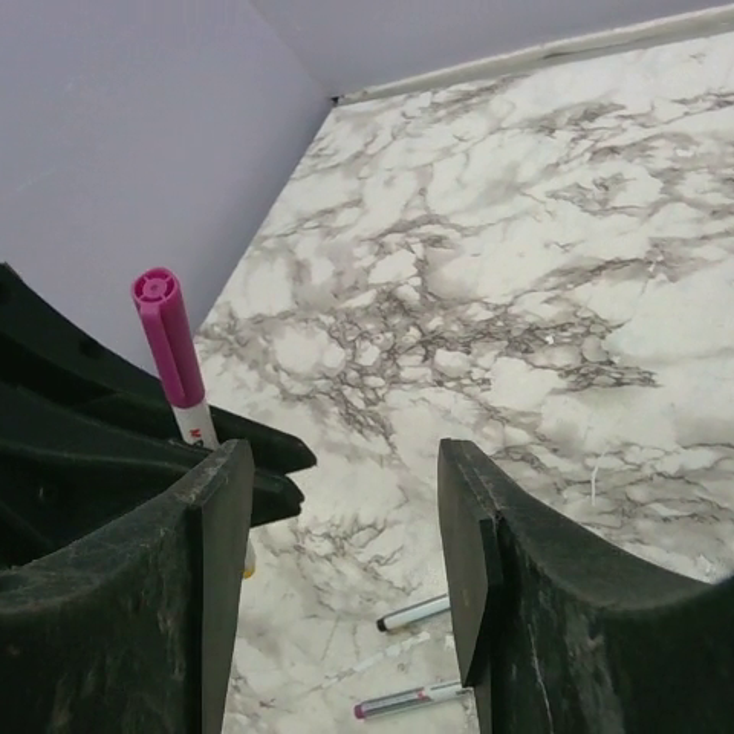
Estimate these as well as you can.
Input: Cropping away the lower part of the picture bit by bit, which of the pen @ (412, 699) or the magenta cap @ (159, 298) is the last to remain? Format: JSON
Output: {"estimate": "the magenta cap"}
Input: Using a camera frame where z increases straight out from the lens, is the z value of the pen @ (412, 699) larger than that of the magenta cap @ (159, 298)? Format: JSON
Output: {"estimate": "yes"}
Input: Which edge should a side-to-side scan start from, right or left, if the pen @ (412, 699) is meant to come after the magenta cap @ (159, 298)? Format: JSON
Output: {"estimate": "left"}
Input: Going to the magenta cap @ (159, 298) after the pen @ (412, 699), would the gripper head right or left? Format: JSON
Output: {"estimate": "left"}
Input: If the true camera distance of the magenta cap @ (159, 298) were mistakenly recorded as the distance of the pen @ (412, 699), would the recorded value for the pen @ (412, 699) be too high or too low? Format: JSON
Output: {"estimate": "too low"}
